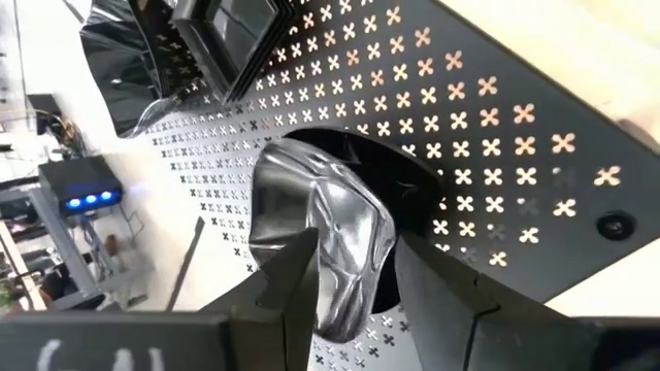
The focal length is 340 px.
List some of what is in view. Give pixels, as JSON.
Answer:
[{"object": "glossy round mini plate", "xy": [331, 242]}]

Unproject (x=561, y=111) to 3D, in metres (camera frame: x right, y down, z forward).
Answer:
(0.075, -0.025, 0.108)

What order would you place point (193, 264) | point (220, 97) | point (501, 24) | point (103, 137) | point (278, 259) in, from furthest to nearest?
point (103, 137) > point (193, 264) > point (501, 24) > point (220, 97) > point (278, 259)

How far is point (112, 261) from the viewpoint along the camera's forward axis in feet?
9.798

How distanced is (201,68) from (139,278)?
11.146 feet

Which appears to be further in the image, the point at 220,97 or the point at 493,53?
the point at 220,97

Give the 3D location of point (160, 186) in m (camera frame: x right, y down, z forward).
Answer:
(-1.241, -0.017, 2.396)

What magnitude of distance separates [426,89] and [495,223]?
0.195 feet

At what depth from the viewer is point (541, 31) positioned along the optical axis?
214 mm

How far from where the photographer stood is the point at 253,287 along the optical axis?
0.216 feet

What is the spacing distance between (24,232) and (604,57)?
12.989 ft

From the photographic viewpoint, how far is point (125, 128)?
0.243m

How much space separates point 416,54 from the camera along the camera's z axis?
13.3 centimetres

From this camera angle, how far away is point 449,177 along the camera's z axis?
0.137 m

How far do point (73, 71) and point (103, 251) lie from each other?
1628 mm

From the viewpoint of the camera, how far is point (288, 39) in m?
0.173

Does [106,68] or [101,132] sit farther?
[101,132]

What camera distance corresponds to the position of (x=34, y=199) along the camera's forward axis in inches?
111.06
